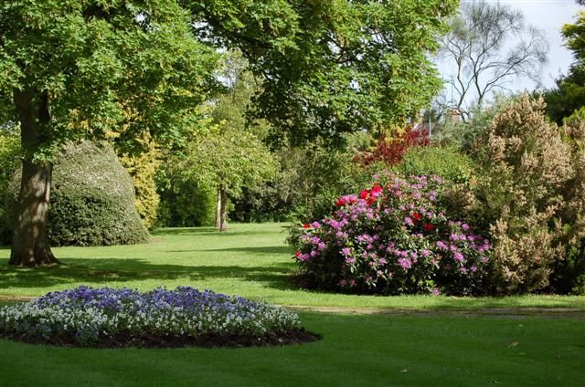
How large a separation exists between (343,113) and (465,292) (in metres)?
4.81

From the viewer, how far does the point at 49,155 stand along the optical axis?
15.9 metres

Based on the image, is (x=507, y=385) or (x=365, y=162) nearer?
(x=507, y=385)

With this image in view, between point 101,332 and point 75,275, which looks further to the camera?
point 75,275

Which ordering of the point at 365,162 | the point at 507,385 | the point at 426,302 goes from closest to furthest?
the point at 507,385, the point at 426,302, the point at 365,162

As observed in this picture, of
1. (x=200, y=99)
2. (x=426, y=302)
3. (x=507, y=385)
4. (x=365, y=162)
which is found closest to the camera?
(x=507, y=385)

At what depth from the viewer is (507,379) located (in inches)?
286

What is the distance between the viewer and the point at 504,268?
51.0 feet

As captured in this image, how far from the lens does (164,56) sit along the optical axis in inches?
603

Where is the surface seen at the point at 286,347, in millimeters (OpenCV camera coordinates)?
(-66, 1713, 8867)

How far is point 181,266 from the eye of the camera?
73.3 feet

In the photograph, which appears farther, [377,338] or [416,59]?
[416,59]

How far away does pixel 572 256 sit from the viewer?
1602 centimetres

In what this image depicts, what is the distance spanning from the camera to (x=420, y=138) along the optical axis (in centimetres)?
3547

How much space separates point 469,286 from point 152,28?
841cm

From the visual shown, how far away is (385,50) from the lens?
749 inches

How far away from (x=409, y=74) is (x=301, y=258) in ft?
17.1

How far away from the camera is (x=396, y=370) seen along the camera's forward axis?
7566mm

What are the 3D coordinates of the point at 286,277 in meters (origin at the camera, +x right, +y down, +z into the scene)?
(-0.14, 1.98, 18.91)

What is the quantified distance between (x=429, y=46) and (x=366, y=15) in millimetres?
1681

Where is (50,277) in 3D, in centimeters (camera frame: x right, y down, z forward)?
(-553, 191, 1825)

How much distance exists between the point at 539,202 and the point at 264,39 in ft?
22.6

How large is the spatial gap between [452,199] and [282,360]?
933 cm
